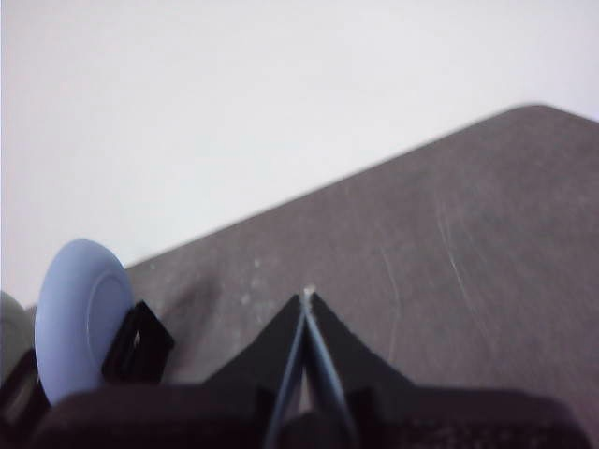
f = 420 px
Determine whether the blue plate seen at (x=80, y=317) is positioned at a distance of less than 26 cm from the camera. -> No.
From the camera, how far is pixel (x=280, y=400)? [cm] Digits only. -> 8
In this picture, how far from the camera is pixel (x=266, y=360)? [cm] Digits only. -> 9
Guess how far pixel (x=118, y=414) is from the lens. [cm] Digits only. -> 5
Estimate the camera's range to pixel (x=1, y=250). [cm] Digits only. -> 83
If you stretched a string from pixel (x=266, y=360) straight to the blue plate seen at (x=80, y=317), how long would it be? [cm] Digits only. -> 39
